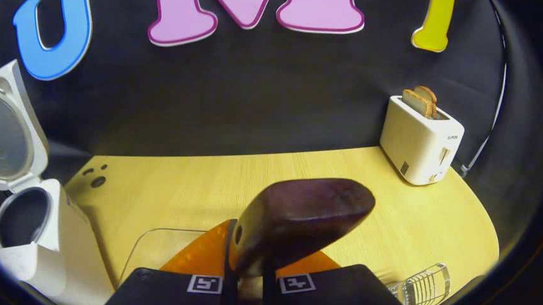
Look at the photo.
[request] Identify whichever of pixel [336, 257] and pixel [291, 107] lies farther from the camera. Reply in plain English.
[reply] It would be pixel [291, 107].
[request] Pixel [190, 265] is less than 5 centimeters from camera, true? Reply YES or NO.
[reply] NO
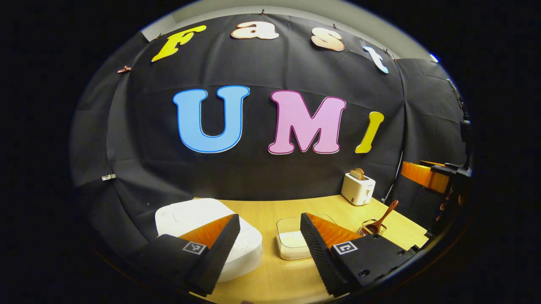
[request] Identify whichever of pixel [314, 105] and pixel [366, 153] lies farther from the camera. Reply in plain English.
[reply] It would be pixel [366, 153].
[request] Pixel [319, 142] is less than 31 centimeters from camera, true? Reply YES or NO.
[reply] NO
